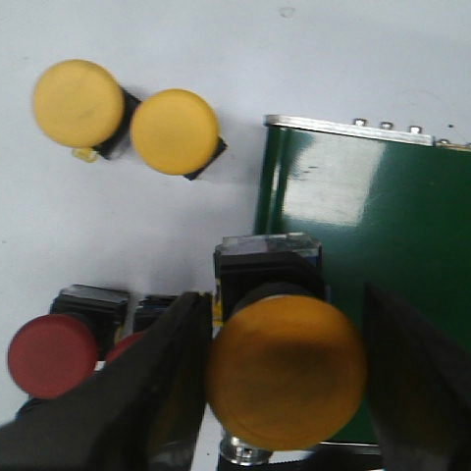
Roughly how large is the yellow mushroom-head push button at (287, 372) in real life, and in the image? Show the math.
True span ≈ 3.6 cm
Edges: (207, 372), (365, 372)
Span in pixels = 365 - 207 = 158 px
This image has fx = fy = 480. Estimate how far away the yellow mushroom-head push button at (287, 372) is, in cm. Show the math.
Distance from the camera = focal length × true span / span in pixels = 480 × 3.6 / 158 = 10.9 cm
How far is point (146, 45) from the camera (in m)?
0.281
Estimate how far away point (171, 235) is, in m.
0.290
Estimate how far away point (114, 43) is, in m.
0.279
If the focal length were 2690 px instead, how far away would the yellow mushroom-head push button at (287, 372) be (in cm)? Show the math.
Distance from the camera = focal length × true span / span in pixels = 2690 × 3.6 / 158 = 61.3 cm
